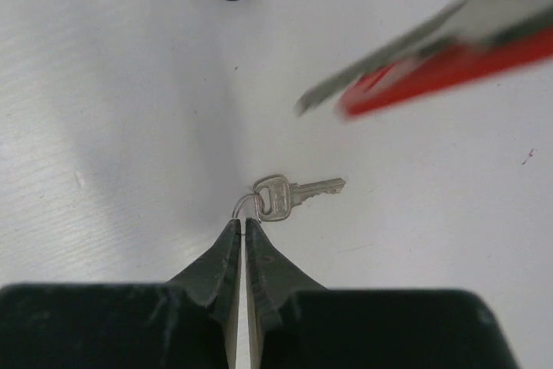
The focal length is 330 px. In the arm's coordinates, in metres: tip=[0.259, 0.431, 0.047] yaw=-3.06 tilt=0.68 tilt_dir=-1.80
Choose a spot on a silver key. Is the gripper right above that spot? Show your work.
Silver key: at (289, 194)
Where the gripper would land: (229, 206)
Gap right in the image ≈ 0.034 m
Gap up in the image ≈ 0.005 m
Image right, in the arm's axes = (cos(yaw), sin(yaw)) = (cos(-3.06), sin(-3.06)) = (-0.997, -0.082)
Image up, in the arm's axes = (-sin(yaw), cos(yaw)) = (0.082, -0.997)
Move = gap right × image right + gap up × image up = 0.034 × (-0.997, -0.082) + 0.005 × (0.082, -0.997) = (-0.033, -0.008) m
Goal = tip + move = (0.259, 0.431) + (-0.033, -0.008) = (0.226, 0.423) m
Length of the move = √((-0.033)² + (-0.008)²) = 0.034 m
Lined up (within 0.02 m)? 0.034 ≥ 0.02, so no
